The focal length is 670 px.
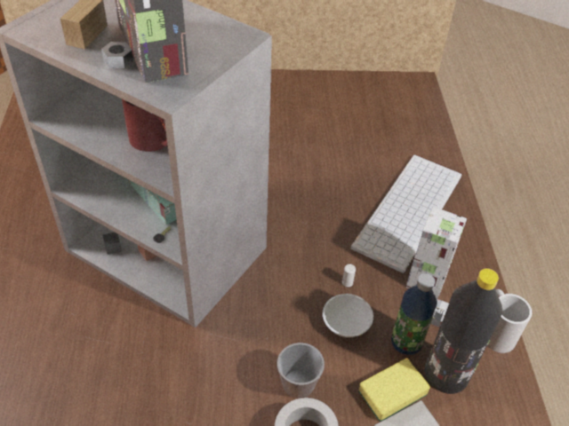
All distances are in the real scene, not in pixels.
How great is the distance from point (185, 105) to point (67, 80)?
371mm

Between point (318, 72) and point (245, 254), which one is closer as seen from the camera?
point (245, 254)

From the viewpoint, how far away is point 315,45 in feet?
6.20

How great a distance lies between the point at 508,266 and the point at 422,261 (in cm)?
123.7

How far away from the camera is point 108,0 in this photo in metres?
1.14

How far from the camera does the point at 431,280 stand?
118.6 cm

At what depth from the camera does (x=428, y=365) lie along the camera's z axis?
126.1 centimetres

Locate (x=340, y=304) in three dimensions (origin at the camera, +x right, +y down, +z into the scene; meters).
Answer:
(0.116, 0.190, 1.374)

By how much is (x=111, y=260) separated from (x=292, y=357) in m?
0.45

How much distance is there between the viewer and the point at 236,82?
105.9cm

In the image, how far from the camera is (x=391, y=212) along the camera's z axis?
154.9cm

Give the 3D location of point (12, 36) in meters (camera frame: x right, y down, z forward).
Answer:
(-0.421, -0.273, 1.055)

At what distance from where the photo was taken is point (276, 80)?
1.91m

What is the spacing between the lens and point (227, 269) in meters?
1.35

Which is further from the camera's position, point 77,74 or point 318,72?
point 318,72

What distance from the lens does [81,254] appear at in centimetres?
143.6

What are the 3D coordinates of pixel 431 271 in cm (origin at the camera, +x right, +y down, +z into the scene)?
(30.1, 11.9, 135.4)

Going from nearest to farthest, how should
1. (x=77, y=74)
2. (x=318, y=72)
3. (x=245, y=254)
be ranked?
1. (x=77, y=74)
2. (x=245, y=254)
3. (x=318, y=72)

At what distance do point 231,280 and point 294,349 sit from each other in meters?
0.23

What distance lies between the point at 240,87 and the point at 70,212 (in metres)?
0.53

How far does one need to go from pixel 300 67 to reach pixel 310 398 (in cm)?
106.6

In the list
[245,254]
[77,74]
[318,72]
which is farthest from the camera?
[318,72]
